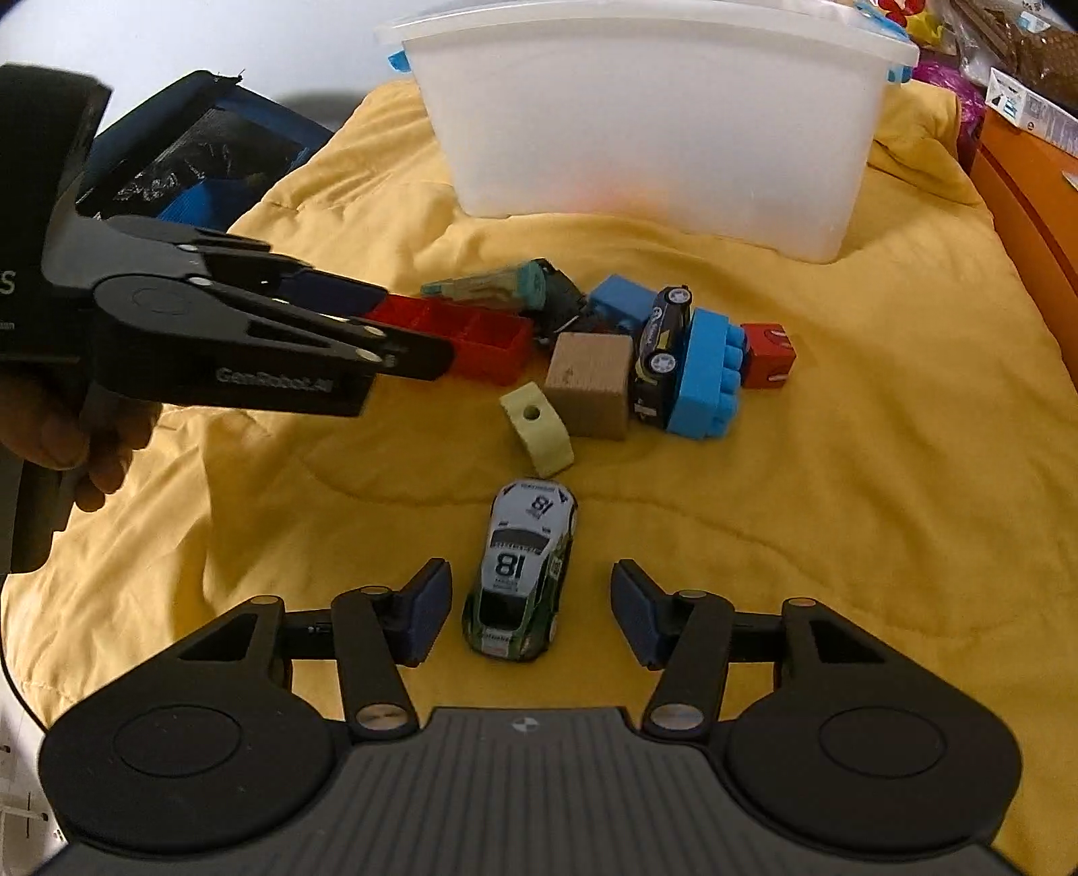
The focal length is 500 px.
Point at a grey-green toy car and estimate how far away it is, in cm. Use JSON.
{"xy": [511, 606], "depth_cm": 14.9}
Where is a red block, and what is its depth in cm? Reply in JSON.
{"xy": [769, 360], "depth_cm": 18.6}
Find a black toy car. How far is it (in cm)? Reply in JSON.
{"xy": [660, 345], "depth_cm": 18.5}
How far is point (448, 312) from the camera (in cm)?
21.3
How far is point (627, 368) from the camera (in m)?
0.181
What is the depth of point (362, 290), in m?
0.207
